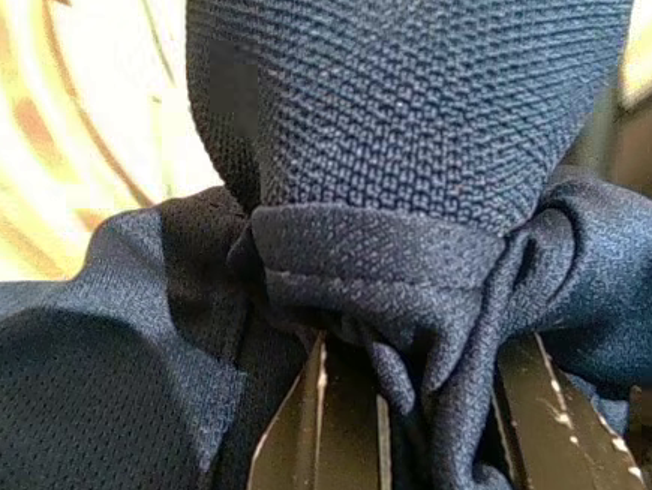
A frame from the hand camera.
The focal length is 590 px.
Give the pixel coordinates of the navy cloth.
(414, 122)
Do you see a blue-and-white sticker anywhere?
no
